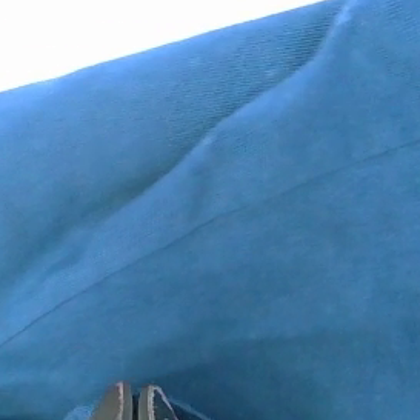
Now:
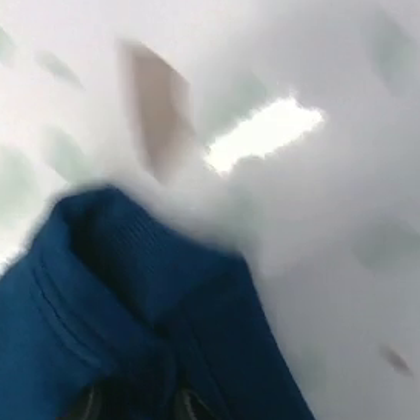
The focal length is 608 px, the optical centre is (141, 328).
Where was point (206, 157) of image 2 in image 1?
out of view
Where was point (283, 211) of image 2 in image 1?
out of view
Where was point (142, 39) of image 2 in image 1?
out of view
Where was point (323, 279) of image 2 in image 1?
out of view
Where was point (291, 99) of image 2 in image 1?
out of view
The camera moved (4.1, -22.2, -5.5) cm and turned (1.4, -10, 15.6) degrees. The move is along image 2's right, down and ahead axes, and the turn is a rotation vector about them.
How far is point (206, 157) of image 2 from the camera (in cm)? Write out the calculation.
Match in image 1: out of view, so can't triangulate
Depth by eye ~ 13.0 cm
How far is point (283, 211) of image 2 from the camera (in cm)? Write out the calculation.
Match in image 1: out of view, so can't triangulate
Depth by eye ~ 12.9 cm
